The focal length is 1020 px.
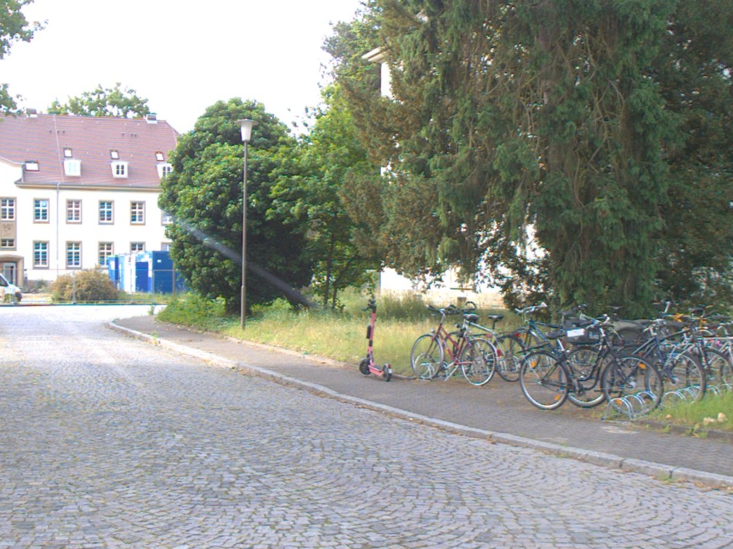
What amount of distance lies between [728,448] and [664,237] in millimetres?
14778

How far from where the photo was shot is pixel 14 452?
29.5 feet

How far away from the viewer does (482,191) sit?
851 inches

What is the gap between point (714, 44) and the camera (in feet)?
83.2

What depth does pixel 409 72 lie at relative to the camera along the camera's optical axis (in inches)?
940

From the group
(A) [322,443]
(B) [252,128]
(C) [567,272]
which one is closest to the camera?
(A) [322,443]

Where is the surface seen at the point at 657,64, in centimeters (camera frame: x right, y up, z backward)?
(658, 454, -2389)

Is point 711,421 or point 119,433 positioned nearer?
point 119,433

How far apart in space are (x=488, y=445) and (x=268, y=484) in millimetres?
3142

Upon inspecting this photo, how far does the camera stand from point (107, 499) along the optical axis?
23.3ft

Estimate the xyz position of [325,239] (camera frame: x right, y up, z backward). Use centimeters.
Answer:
(-119, 95, -2943)

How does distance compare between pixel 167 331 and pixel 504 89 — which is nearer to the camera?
pixel 504 89

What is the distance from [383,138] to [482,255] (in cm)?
351

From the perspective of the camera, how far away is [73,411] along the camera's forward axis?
11784 millimetres

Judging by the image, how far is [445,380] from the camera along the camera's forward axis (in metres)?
16.0

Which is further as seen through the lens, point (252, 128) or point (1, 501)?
point (252, 128)

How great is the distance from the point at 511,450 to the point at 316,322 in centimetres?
1527

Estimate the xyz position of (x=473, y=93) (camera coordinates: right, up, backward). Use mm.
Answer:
(2240, 3639, -21879)

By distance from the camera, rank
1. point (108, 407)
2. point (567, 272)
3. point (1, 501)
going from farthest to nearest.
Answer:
1. point (567, 272)
2. point (108, 407)
3. point (1, 501)

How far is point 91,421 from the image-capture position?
10.9 m

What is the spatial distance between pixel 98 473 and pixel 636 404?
6.29 metres

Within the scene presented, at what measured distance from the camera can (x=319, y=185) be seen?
28714mm

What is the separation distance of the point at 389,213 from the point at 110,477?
1599 centimetres
